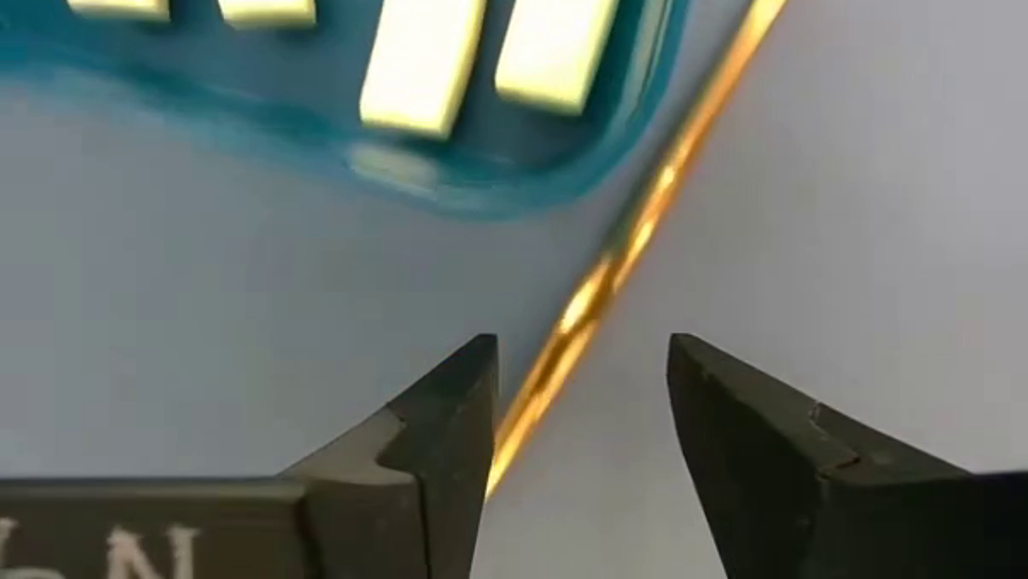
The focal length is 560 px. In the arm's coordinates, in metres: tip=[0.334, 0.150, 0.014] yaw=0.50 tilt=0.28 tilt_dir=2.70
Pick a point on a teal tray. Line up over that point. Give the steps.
Teal tray: at (251, 91)
Spot straight below the gripper: (606, 330)
Offset right in the image ~ -0.089 m
Offset up in the image ~ 0.058 m
Image right, in the arm's axes = (cos(yaw), sin(yaw)) = (cos(0.50), sin(0.50)) = (0.878, 0.479)
Image up, in the arm's axes = (-sin(yaw), cos(yaw)) = (-0.479, 0.878)
Move = offset right * image right + offset up * image up = -0.089 * (0.878, 0.479) + 0.058 * (-0.479, 0.878) = (-0.106, 0.008) m
New position = tip + move = (0.334, 0.150) + (-0.106, 0.008) = (0.228, 0.158) m
Length of the move = sqrt((-0.106)**2 + 0.008**2) = 0.106 m
Lined up to begin with (within 0.02 m)? 0.106 >= 0.02, so no
